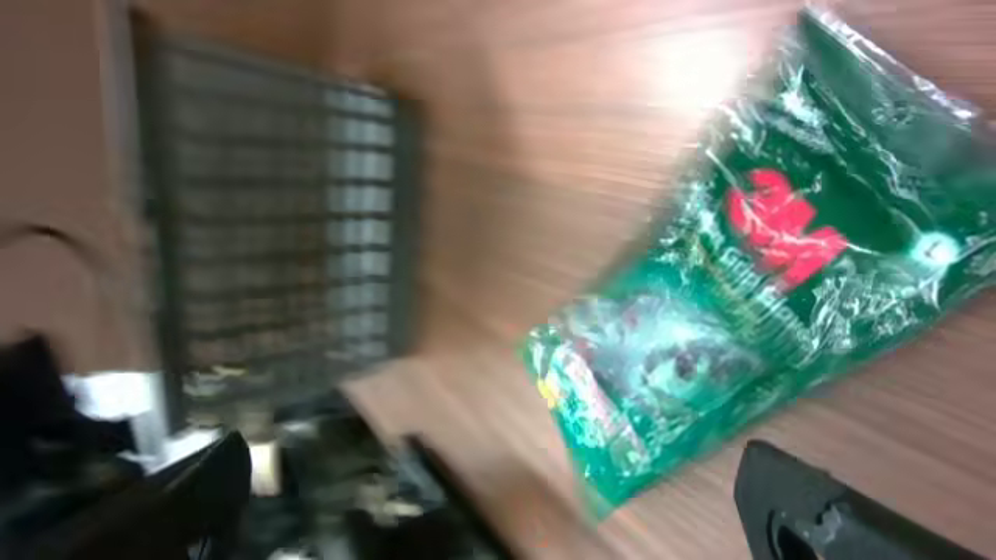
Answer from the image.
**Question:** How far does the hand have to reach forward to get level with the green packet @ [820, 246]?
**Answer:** 0.151m

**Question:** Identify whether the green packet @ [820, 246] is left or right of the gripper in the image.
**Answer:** right

